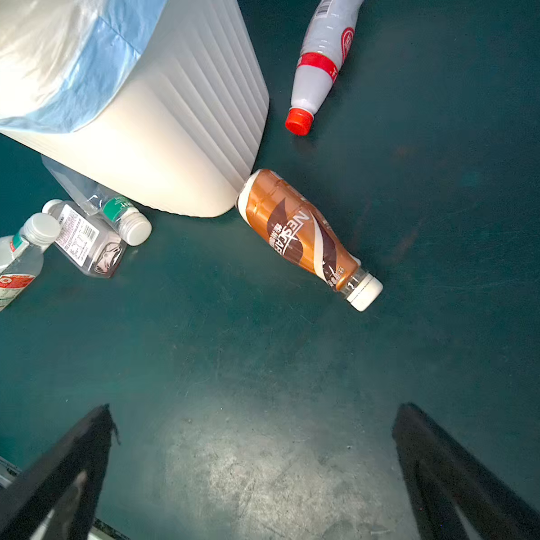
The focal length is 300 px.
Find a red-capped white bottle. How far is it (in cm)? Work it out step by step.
Pixel: (328, 40)
Edge pixels: (299, 58), (338, 70)
Size in the image = sqrt((338 - 299)^2 + (70 - 58)^2) = 41 px
Physical size ≈ 4.7 cm
Depth = focal length * physical size / size in the image = 300 * 4.7 / 41 = 34.4 cm
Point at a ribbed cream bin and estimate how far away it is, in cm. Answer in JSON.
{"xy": [169, 145], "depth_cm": 25.1}
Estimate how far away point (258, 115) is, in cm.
36.8
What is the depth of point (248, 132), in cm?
34.8
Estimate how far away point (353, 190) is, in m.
0.333
